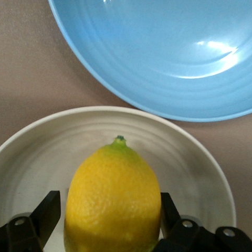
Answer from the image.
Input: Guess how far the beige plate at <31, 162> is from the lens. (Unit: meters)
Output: Roughly 0.147 m.
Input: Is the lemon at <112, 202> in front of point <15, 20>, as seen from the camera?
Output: Yes.
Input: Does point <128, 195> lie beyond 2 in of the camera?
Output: Yes.
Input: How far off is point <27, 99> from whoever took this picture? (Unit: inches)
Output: Roughly 5.8 in.
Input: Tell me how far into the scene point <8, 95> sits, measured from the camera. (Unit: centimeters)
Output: Roughly 14.5 cm.
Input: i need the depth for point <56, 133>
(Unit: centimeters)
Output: Roughly 14.0 cm.
